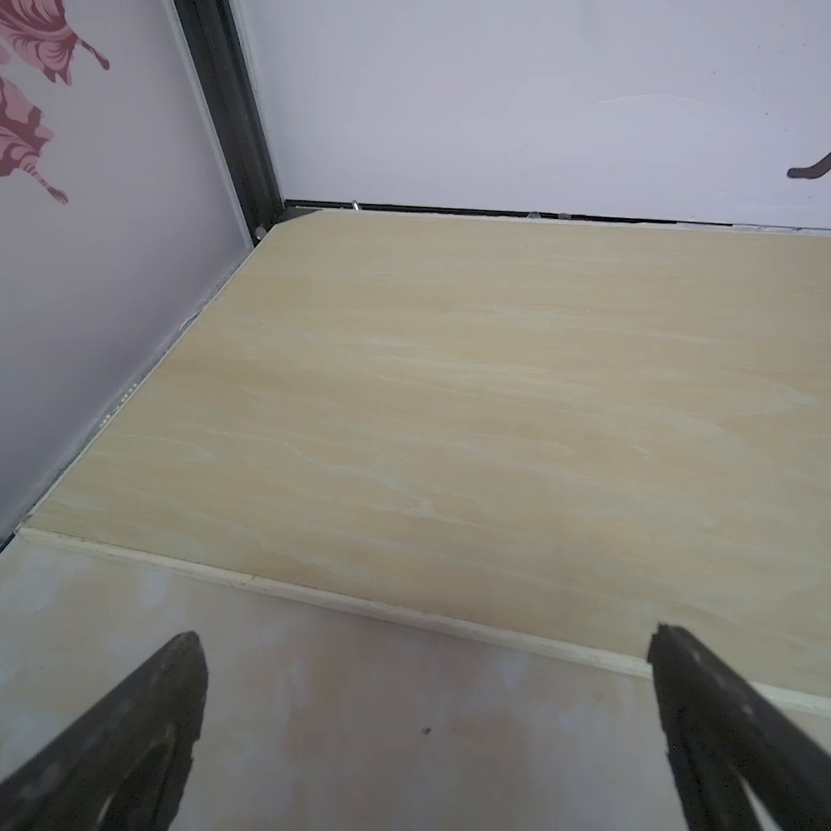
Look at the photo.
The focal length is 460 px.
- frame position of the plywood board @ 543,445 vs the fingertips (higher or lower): higher
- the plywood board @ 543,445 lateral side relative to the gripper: right
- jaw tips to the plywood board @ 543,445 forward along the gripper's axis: 13.1 cm
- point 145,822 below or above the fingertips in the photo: below
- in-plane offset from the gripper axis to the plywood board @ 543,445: right 6.0 cm, down 3.4 cm
